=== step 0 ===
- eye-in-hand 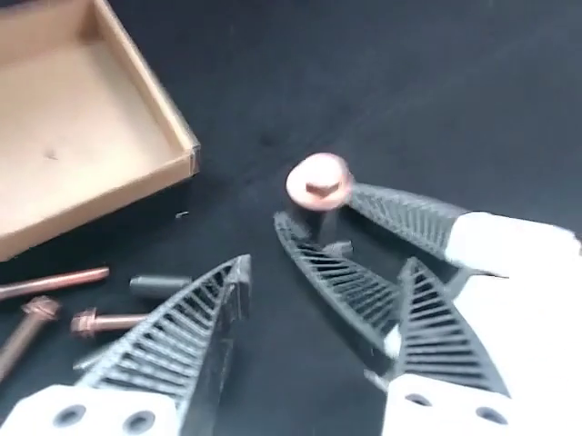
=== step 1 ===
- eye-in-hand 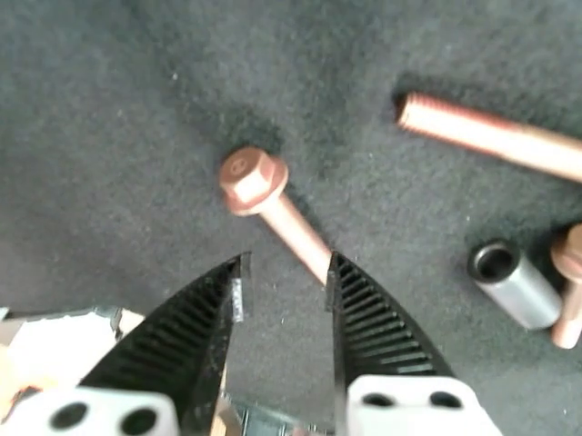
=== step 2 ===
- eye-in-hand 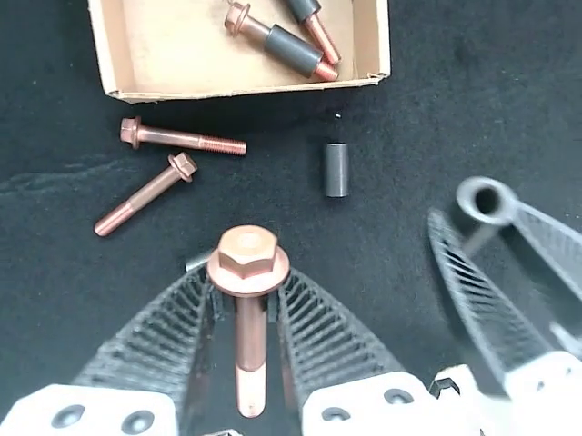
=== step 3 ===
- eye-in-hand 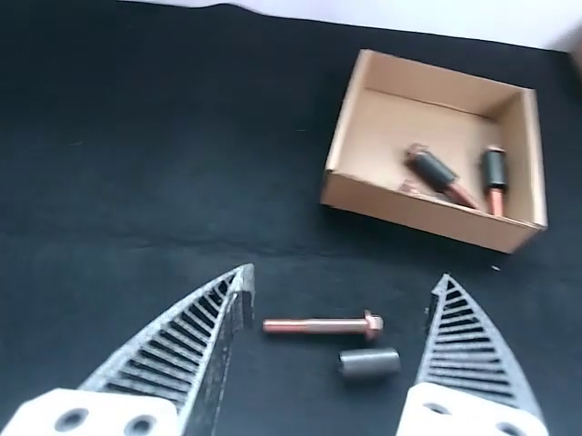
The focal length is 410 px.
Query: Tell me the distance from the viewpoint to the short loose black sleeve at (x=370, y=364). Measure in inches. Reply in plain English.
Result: 9.5in from the camera.
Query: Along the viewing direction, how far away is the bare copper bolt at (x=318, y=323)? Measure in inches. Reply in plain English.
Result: 10.2in or so.
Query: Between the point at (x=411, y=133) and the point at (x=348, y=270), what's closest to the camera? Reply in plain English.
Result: That would be the point at (x=348, y=270).
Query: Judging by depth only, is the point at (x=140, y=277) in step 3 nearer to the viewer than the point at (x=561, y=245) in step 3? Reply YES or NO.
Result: YES.
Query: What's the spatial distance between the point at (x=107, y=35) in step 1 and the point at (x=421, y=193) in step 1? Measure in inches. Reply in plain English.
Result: They're about 3.8in apart.
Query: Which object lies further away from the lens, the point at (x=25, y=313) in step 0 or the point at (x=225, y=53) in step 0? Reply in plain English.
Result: Farther: the point at (x=225, y=53) in step 0
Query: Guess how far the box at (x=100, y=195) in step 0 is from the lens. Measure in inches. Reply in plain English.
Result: It's roughly 10.0in from the lens.
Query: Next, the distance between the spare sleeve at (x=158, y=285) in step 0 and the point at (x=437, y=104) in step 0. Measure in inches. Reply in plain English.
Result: Roughly 11.8in.
